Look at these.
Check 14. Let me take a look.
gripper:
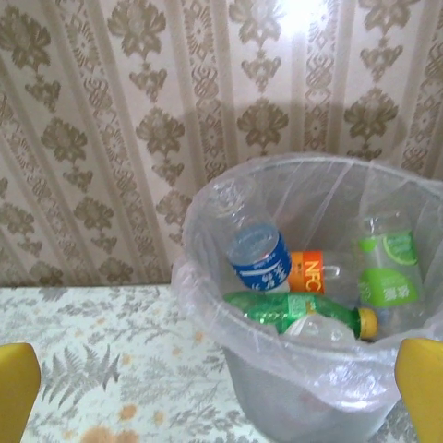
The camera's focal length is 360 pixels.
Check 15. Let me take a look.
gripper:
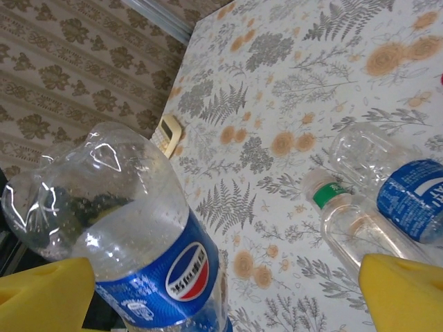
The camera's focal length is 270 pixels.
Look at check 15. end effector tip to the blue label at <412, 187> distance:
8 in.
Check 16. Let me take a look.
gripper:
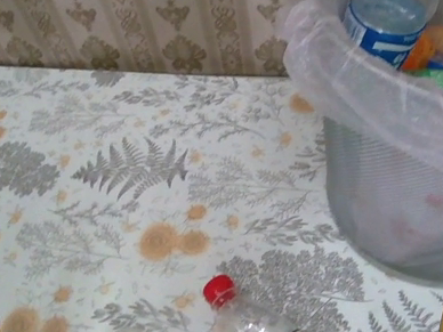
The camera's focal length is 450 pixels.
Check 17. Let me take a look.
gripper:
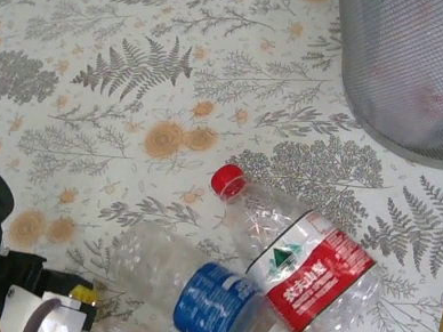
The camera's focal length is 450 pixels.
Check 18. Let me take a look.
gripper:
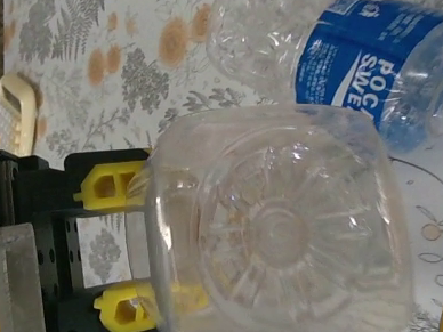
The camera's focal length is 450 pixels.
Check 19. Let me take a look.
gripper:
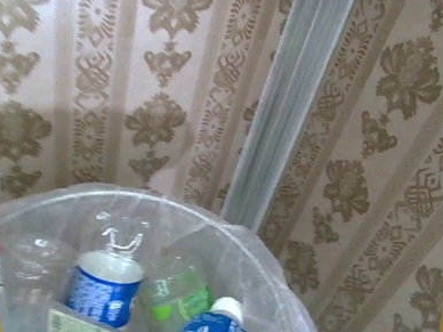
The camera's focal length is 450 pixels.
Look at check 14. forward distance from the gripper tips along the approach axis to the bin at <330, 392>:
4 in.
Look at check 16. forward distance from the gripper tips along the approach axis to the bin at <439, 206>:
8 in.
